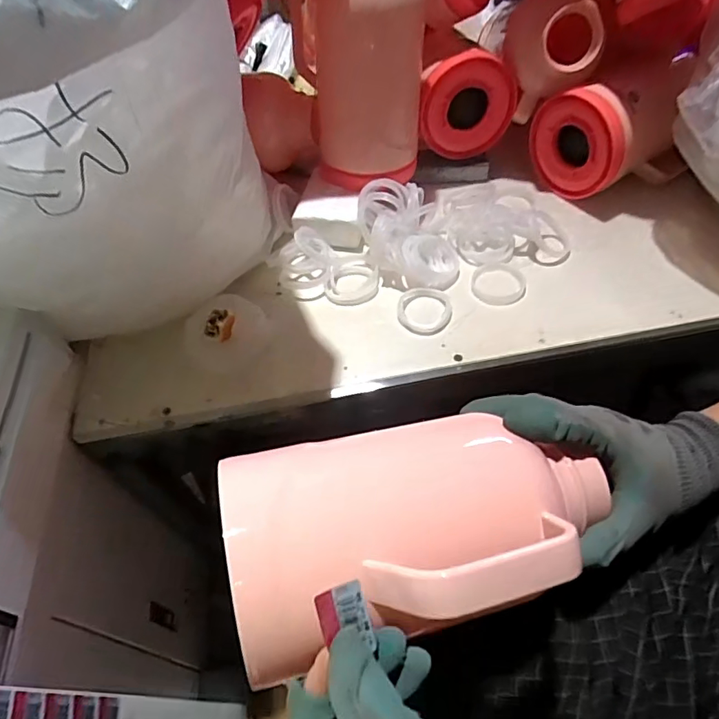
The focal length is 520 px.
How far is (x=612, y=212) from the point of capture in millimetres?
723

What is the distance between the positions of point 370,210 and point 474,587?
0.518 metres

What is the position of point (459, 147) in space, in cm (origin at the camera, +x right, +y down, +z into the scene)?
(14.9, -31.8, 77.6)

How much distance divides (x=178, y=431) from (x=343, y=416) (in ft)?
0.607

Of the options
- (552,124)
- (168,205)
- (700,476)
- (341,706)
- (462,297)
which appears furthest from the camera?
(552,124)

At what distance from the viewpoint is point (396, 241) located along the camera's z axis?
0.666m

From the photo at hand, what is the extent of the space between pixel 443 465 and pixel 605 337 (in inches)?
13.20

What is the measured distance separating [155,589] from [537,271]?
696 millimetres

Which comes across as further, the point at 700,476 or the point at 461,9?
the point at 461,9

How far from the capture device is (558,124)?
71.4 cm

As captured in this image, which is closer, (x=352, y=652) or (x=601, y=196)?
(x=352, y=652)

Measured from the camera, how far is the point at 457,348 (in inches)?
23.00

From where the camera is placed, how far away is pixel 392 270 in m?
0.649

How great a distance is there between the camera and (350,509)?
1.070 ft

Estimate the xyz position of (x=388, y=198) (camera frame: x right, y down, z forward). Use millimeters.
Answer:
(36, -202, 651)

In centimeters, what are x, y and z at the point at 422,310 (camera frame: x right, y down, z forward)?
(7.6, -5.9, 62.2)

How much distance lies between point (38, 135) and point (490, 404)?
345 mm

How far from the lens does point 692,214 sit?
0.698 m

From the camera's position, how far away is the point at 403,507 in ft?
1.094

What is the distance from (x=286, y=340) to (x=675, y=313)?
45.0 cm

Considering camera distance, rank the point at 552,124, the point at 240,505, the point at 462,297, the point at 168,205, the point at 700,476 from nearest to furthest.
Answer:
the point at 240,505 < the point at 700,476 < the point at 168,205 < the point at 462,297 < the point at 552,124

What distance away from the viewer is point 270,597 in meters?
0.291
